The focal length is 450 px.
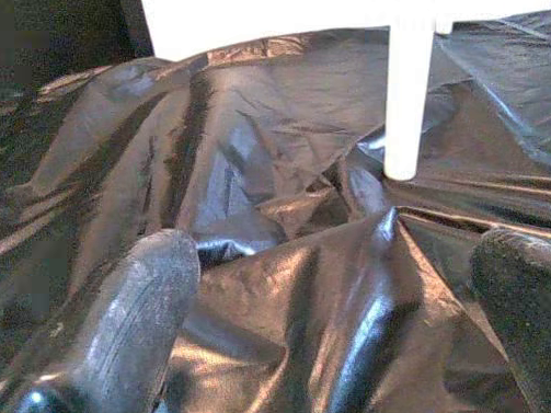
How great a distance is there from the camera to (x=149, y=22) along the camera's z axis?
0.775 m

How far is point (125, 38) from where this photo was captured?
0.812 meters

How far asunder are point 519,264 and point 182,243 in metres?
0.067

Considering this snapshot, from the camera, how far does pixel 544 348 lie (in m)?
0.074

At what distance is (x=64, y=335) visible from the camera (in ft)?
0.204

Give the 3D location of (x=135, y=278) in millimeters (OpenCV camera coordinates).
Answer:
(-23, 12, 74)

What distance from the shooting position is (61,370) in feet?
0.189

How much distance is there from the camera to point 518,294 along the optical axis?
0.082 meters

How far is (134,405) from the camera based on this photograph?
0.221ft

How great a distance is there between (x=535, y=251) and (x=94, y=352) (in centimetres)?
7.6

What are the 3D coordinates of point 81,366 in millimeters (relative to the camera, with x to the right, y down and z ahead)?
(-26, 21, 59)

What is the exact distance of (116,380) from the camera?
0.063 meters

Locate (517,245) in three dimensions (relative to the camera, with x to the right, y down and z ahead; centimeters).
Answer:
(4.7, 0.8, 8.4)

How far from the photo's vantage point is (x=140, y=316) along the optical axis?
0.234 feet
